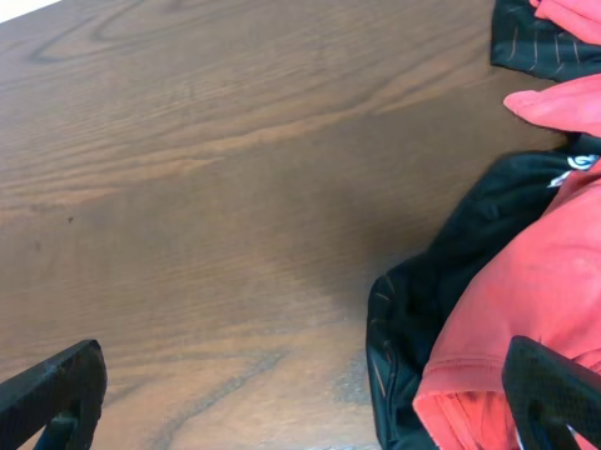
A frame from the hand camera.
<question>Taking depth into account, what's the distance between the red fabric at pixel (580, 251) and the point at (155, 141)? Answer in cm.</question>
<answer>35.7 centimetres</answer>
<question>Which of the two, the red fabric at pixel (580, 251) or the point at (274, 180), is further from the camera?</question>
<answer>the point at (274, 180)</answer>
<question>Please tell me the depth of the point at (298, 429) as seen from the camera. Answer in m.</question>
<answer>0.263 metres</answer>
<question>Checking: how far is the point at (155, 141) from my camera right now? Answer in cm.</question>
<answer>39.5 centimetres</answer>
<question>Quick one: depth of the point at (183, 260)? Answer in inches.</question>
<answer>13.2 inches</answer>
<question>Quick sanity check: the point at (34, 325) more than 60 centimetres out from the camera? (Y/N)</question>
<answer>N</answer>
